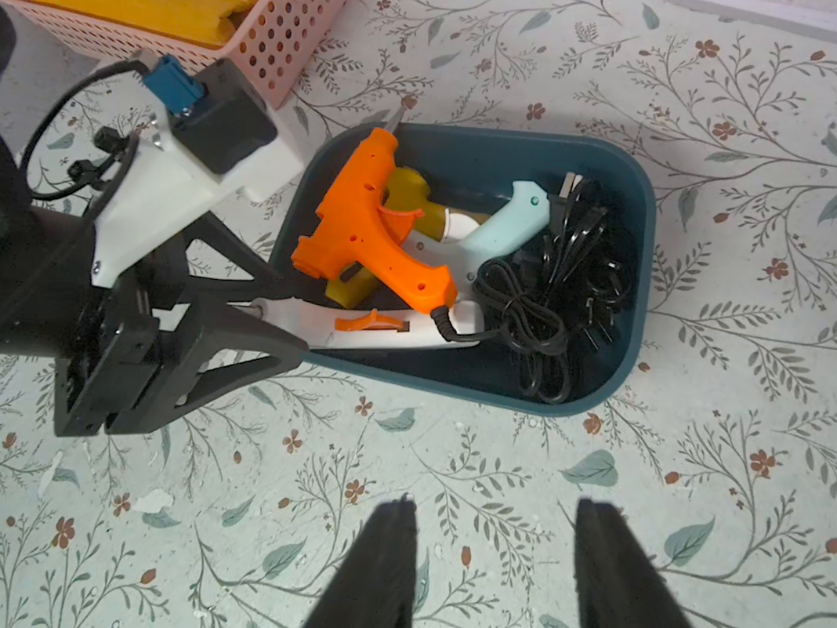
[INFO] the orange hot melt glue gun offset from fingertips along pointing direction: 8.8 in
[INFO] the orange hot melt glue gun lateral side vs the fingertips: Left
